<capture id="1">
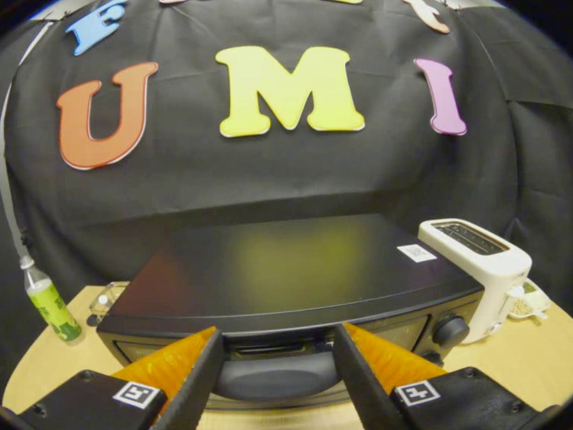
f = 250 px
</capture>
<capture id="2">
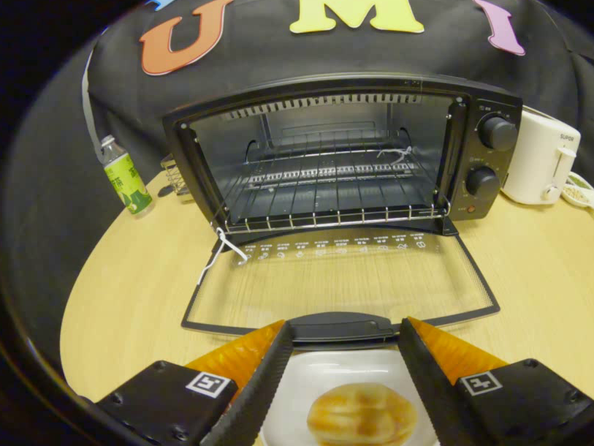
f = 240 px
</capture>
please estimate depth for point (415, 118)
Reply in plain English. It's about 24.7 cm away.
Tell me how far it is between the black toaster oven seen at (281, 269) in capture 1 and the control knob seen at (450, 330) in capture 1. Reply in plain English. Just about 16.1 cm.
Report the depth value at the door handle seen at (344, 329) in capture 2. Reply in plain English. It's 13.9 cm away.
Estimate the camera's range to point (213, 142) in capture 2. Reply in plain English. 23.0 cm, roughly.
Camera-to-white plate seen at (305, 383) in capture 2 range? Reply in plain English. It's about 14.1 cm away.
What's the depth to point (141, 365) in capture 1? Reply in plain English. It's about 7.9 cm away.
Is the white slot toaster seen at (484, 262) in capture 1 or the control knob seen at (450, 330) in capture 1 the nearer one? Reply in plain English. Looks like the control knob.
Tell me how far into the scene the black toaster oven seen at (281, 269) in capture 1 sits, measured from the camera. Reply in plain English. It's roughly 21.2 cm from the lens.
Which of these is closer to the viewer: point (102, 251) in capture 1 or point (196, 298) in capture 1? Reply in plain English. Pretty sure it's point (196, 298) in capture 1.
